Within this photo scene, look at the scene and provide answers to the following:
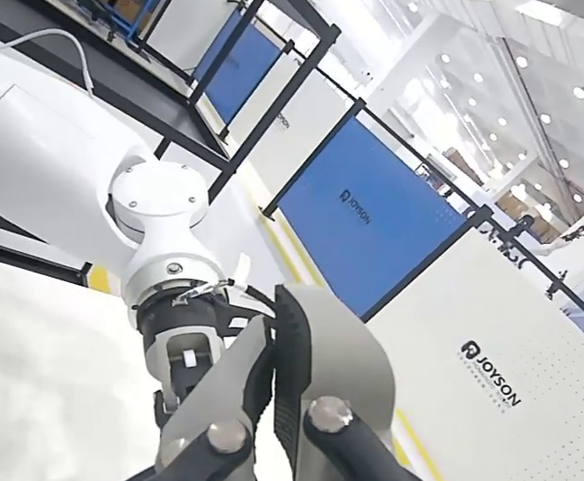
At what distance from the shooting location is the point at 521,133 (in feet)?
13.852

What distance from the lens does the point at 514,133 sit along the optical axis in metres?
4.266

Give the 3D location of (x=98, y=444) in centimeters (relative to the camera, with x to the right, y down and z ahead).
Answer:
(-18.5, 19.3, 40.1)

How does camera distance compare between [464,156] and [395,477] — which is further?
[464,156]

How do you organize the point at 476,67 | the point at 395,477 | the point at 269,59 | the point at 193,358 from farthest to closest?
the point at 476,67 > the point at 269,59 > the point at 193,358 > the point at 395,477

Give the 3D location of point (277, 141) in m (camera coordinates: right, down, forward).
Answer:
(-0.069, -0.467, 2.084)

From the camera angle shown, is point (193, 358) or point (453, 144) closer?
point (193, 358)

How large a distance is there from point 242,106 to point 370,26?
2.328 m

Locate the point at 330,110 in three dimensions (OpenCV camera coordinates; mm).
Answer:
(171, -581, 1984)

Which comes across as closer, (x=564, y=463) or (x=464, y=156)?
(x=564, y=463)

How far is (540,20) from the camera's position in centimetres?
317.8

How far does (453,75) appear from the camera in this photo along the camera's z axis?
14.361ft

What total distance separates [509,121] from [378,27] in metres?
1.540

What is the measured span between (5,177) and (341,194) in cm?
159.9

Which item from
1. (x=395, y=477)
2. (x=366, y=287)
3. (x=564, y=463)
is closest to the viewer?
(x=395, y=477)

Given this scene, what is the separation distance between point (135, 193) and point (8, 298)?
0.748ft

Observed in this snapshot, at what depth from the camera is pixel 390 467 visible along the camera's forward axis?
0.070 meters

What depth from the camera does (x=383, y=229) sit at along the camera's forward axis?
167.7 centimetres

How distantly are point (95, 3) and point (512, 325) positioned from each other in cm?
204.9

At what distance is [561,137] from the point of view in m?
4.089

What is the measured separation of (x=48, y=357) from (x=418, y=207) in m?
1.416

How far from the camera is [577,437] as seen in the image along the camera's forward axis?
1.112m

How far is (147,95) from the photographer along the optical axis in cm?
80.1
